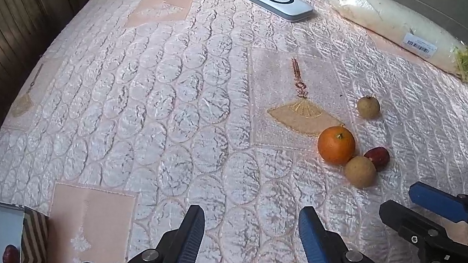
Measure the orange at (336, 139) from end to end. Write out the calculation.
Real span ≈ 3.1 cm
Endpoints: (336, 126), (336, 164)
Apparent span = 164 − 126 = 38 px
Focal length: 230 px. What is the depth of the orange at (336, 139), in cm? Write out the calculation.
Distance = focal length × real span ÷ apparent span = 230 × 3.1 ÷ 38 = 18.8 cm
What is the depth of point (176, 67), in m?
0.23
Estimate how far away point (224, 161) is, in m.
0.19
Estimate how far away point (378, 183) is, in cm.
19.2
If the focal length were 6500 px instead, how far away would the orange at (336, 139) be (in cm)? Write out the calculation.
Distance = focal length × real span ÷ apparent span = 6500 × 3.1 ÷ 38 = 530.3 cm
